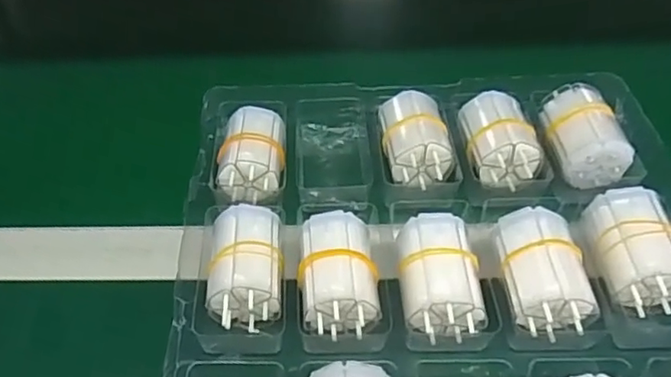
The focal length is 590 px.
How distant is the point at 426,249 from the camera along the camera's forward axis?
0.31 metres

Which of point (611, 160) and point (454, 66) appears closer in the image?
point (611, 160)

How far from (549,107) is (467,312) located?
177 millimetres

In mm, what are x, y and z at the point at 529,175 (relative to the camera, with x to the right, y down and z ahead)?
(117, -8, 376)

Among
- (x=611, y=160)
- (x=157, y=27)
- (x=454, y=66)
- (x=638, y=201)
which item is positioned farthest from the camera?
(x=454, y=66)

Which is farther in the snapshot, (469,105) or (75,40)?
(75,40)

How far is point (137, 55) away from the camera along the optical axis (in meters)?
1.28

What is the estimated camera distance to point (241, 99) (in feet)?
1.35

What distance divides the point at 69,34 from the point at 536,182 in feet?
3.48

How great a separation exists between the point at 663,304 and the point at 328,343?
0.17 meters

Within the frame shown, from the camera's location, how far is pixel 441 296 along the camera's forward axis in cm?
29.0

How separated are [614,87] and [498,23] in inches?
48.24

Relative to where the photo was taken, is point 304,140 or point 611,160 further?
point 304,140

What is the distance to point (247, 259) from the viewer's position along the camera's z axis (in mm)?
300

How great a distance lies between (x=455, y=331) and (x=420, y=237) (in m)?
0.05

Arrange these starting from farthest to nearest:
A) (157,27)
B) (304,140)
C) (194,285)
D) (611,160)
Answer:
(157,27), (304,140), (611,160), (194,285)

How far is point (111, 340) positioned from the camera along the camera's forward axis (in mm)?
445

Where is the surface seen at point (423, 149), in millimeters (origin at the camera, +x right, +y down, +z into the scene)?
(52, -23, 367)

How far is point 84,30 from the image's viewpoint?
1.16 meters

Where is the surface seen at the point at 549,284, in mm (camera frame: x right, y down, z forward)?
(103, 47, 298)

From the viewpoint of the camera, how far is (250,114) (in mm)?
385

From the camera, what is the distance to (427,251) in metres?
0.31
